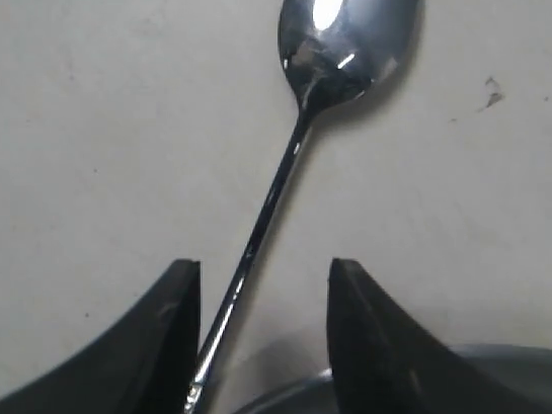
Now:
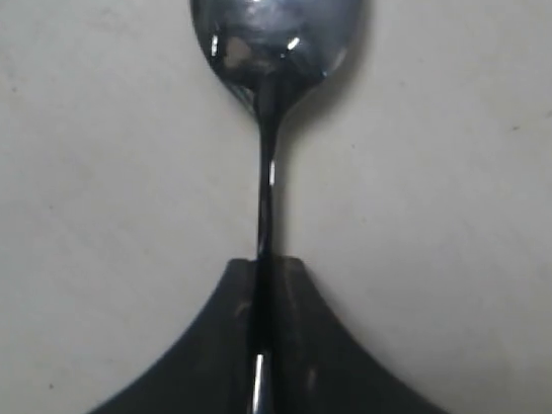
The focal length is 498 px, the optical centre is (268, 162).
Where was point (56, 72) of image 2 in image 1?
[104, 66]
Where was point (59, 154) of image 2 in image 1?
[103, 130]
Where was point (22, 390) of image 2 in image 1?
[64, 318]
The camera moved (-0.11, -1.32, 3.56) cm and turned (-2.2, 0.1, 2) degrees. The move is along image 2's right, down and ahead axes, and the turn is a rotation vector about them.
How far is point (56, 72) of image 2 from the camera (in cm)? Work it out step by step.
Match in image 1: (104, 66)
Lens distortion: small
Corrected for the turn = (104, 66) rotated by (2.2, -0.1, -2) degrees = (98, 52)
Shift in x = 98 − 56 = 42 px
Pixels from centre = 98 − 268 = -170 px
Depth = (focal length × move right − pixels from centre × move ahead) ÷ shift = (498 × (-0.11) − (-170) × 3.56) ÷ 42 = (-54.78 − (-605.2)) ÷ 42 = 550.42 ÷ 42 = 13.1 cm
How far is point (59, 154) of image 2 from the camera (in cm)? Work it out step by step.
Match in image 1: (103, 130)
Lens distortion: small
Corrected for the turn = (103, 130) rotated by (2.2, -0.1, -2) degrees = (100, 117)
Shift in x = 100 − 59 = 41 px
Pixels from centre = 100 − 268 = -168 px
Depth = (focal length × move right − pixels from centre × move ahead) ÷ shift = (498 × (-0.11) − (-168) × 3.56) ÷ 41 = (-54.78 − (-598.08)) ÷ 41 = 543.3 ÷ 41 = 13.3 cm
